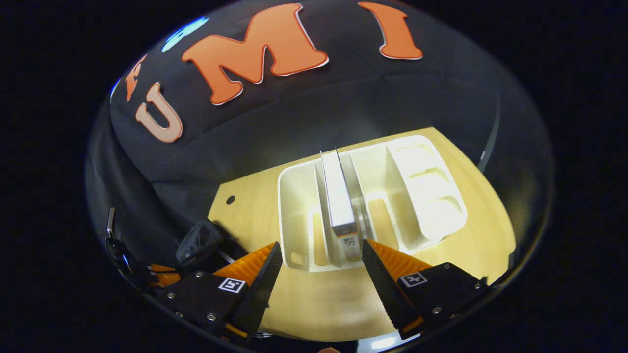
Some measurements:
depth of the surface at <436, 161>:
22.4 centimeters
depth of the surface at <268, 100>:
39.6 centimeters
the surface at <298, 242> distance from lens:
32.6 centimeters
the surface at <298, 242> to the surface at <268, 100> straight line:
44.6 centimeters
